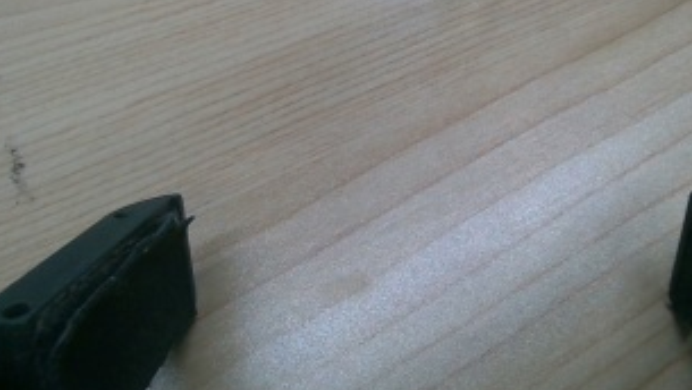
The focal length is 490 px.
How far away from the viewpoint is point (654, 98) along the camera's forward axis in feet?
0.40

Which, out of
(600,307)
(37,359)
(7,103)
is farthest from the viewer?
(7,103)

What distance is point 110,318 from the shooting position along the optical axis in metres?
0.07

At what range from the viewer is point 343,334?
0.334 ft

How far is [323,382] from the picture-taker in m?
0.10

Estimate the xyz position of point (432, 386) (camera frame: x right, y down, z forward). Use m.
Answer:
(0.017, 0.038, 0.097)

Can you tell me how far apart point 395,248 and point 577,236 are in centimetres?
4.1

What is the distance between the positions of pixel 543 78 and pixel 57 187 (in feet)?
0.40

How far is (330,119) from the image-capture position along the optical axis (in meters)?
0.12

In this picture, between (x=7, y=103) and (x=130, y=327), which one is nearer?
(x=130, y=327)

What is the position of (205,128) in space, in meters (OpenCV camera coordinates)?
(-0.034, -0.016, 0.121)

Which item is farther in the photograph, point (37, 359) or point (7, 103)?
point (7, 103)

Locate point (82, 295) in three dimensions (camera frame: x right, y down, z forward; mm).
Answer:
(-33, 13, 64)

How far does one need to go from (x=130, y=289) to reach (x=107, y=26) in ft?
0.30

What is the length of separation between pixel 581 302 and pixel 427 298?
33 millimetres

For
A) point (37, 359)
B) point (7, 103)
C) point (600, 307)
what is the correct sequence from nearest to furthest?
1. point (37, 359)
2. point (600, 307)
3. point (7, 103)

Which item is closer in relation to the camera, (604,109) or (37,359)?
(37,359)

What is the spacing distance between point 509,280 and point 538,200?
0.068 ft

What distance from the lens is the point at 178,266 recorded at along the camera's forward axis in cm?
8.2

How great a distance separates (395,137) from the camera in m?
0.12

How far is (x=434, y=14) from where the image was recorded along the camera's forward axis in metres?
0.13

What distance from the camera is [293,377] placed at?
3.90 inches

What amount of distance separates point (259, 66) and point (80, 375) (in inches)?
3.37
